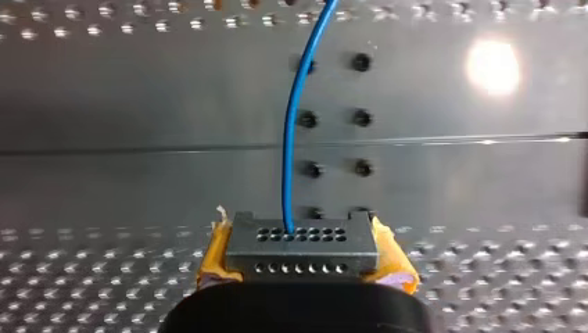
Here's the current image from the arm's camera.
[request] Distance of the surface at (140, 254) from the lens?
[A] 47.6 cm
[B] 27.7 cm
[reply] B
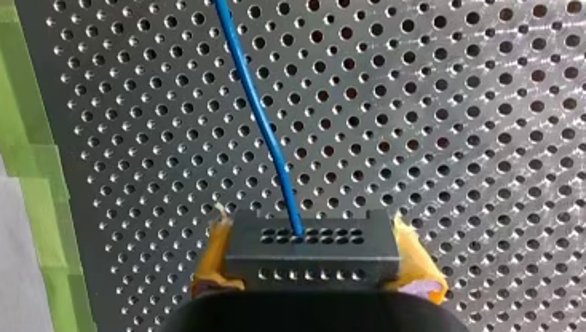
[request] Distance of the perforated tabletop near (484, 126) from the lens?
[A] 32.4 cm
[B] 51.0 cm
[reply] A
